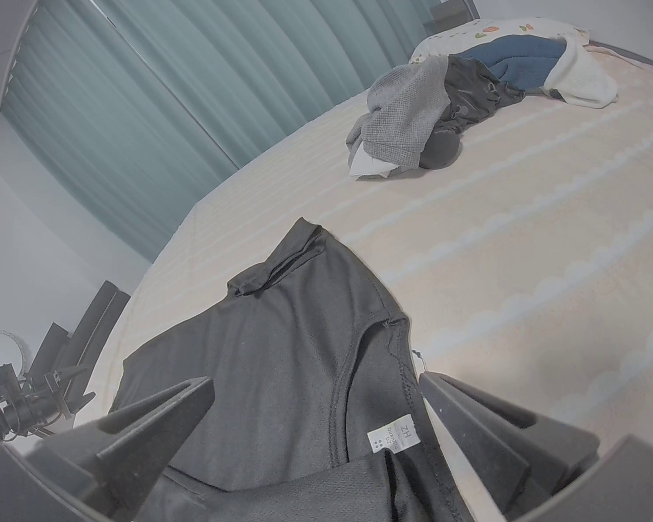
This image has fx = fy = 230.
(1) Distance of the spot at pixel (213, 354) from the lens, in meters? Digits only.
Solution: 0.264
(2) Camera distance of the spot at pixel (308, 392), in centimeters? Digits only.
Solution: 17.1
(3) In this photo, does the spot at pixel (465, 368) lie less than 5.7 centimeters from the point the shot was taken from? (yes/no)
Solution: no
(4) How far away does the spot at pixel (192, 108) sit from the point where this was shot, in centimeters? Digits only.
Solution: 113.9
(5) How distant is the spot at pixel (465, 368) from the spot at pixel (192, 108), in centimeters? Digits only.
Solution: 174.2
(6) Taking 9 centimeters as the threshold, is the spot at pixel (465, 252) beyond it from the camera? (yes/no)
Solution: yes
